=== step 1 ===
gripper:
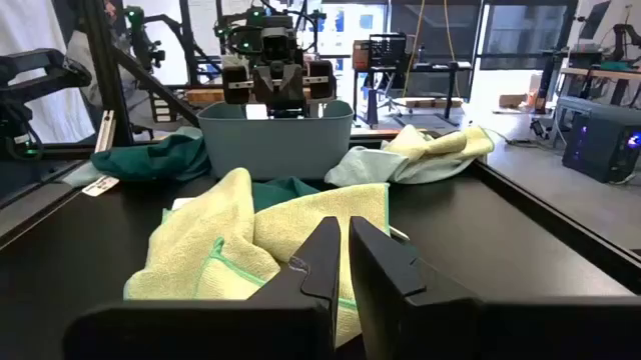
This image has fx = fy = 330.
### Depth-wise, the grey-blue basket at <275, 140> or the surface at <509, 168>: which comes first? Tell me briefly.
Pretty sure it's the grey-blue basket at <275, 140>.

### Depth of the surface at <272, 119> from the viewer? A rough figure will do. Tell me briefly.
I'd estimate 53 cm.

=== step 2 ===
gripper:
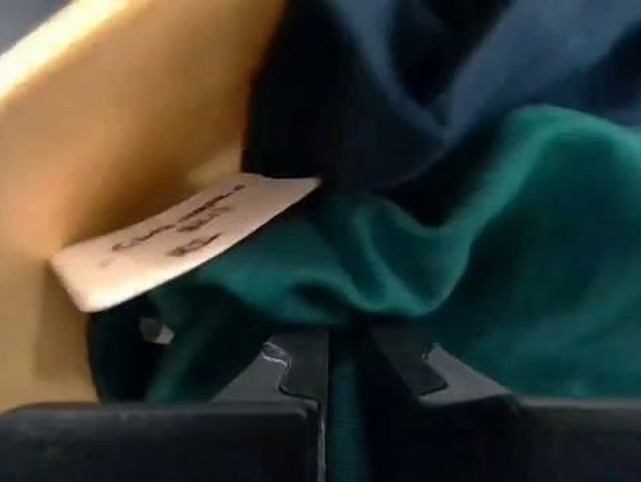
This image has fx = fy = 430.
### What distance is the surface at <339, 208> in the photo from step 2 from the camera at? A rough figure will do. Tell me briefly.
Estimated at 9 cm.

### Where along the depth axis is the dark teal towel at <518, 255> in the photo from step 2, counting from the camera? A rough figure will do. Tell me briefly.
Around 10 cm.

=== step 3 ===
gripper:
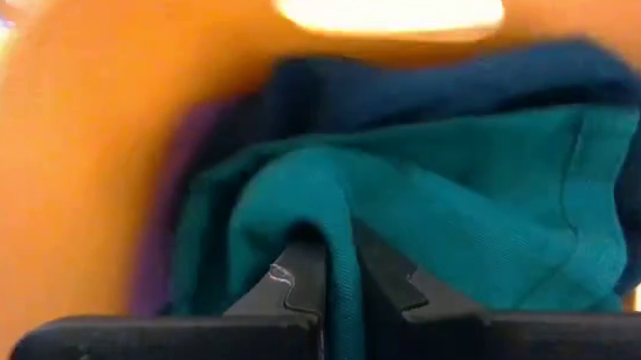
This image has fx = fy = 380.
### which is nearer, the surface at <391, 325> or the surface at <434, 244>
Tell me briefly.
The surface at <391, 325>, by the look of it.

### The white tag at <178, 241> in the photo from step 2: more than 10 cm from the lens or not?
nope

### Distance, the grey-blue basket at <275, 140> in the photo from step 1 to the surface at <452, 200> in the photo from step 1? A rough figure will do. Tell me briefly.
Somewhere around 31 cm.

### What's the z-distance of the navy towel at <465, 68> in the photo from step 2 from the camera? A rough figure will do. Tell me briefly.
About 9 cm from the camera.

